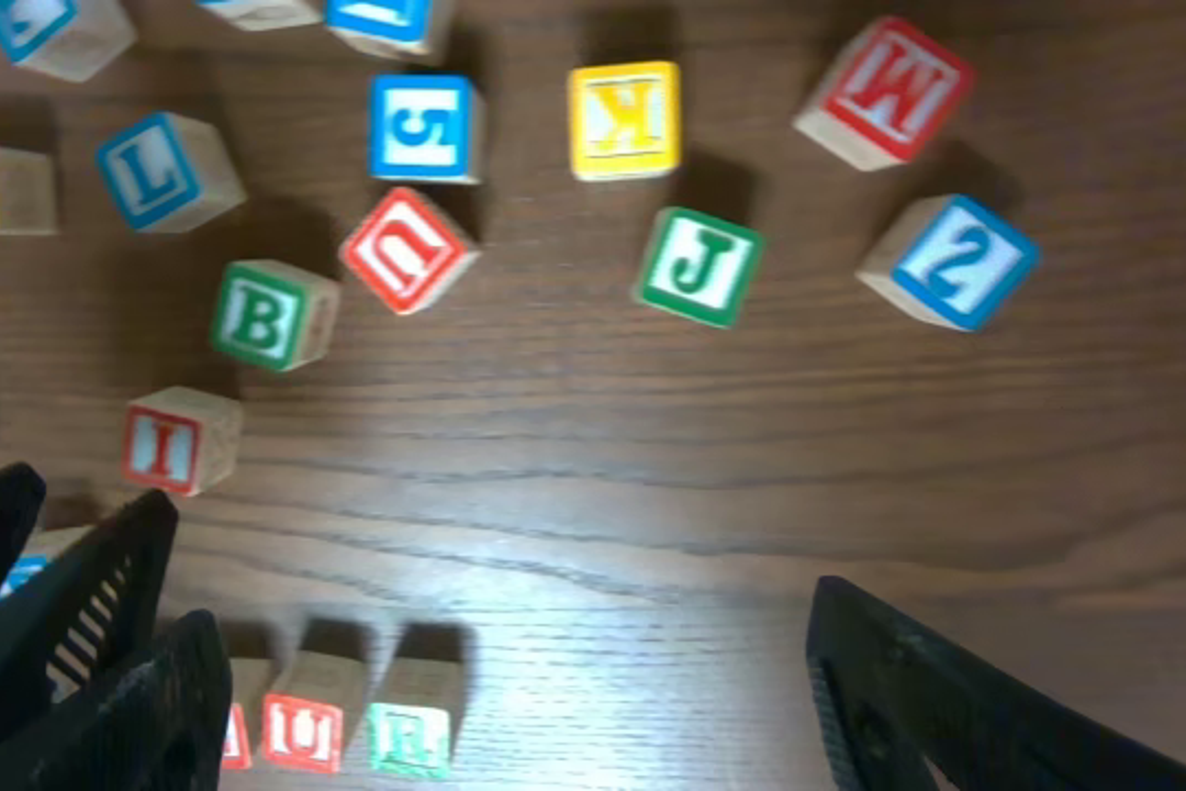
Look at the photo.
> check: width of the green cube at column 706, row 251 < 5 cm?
Yes.
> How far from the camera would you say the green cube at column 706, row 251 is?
21.4 cm.
